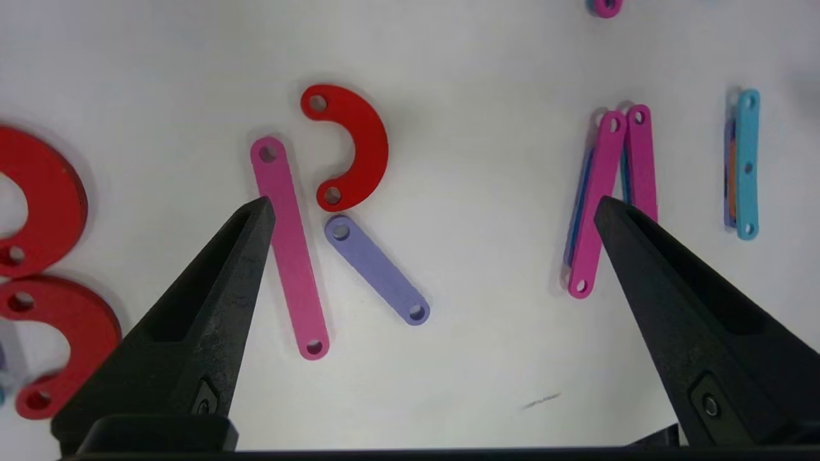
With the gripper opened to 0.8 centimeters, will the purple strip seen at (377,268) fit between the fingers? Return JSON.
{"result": false}
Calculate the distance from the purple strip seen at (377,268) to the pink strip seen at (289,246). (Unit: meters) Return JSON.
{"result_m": 0.053}
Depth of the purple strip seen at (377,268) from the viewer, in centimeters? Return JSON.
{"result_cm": 24.7}
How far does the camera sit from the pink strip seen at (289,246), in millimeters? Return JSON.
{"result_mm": 228}
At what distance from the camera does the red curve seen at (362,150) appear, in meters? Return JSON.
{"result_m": 0.231}
